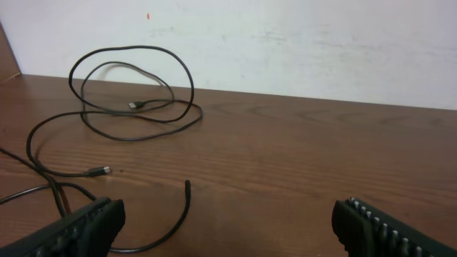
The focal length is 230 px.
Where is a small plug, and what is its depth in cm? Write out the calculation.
Pixel: (97, 171)
Edge pixels: (86, 173), (110, 169)
Span in pixels = sqrt((110 - 86)**2 + (173 - 169)**2) = 24 px
Physical span ~ 3.2 cm
Distance = focal length * physical span / span in pixels = 230 * 3.2 / 24 = 30.7 cm
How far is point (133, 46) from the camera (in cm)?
56.3
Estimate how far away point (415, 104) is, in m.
0.620
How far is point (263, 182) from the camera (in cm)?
34.1
